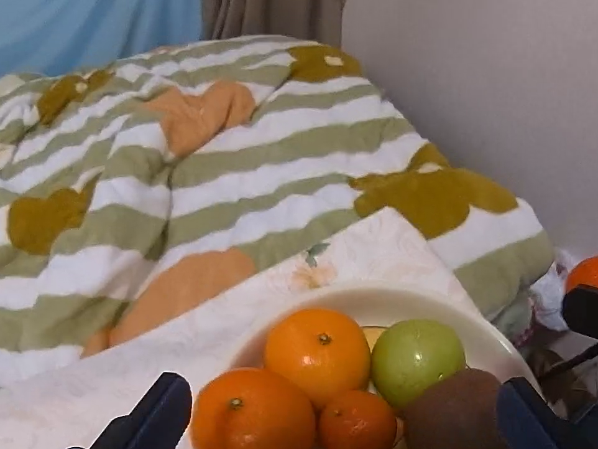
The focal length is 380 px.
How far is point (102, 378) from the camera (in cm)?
21.0
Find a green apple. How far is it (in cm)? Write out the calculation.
Location: (415, 354)
Endpoints: (373, 382), (453, 330)
Size in pixels = √((453 - 373)² + (382 - 330)²) = 95 px
True size ≈ 5.2 cm
Distance from the camera = focal length × true size / size in pixels = 380 × 5.2 / 95 = 20.8 cm
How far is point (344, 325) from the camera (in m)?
0.199
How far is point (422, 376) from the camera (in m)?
0.190
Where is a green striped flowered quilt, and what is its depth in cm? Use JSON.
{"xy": [94, 205], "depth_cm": 44.5}
